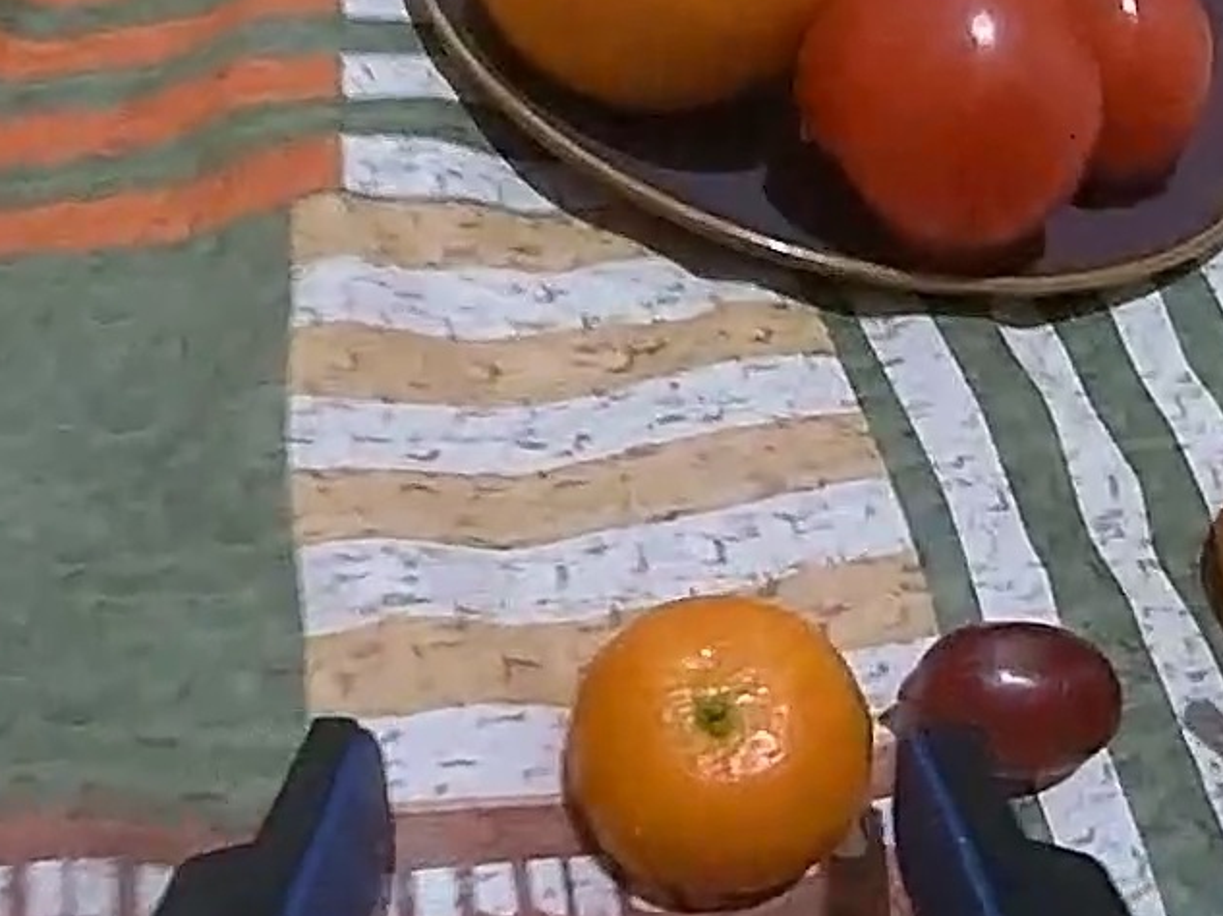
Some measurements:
Considering the location of the dark plate located at (735, 176), what displacement along the camera's left/right, up/down and forward/back would the smaller orange located at (713, 727) need to reach it? Use millimeters. Use signs: + is left and down and forward. Format: JSON
Answer: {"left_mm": -8, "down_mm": -75, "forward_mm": 74}
To sit in the horizontal centre of the image, should the tomato located at (949, 82) move right or left? Format: JSON
Answer: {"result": "left"}
If the robot picked up the tomato located at (949, 82) and carried it over to the smaller orange located at (713, 727), would it move up or down in the image? Format: JSON
Answer: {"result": "down"}
Is the smaller orange located at (713, 727) less than 57 millimeters wide from edge to edge? Format: JSON
Answer: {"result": true}
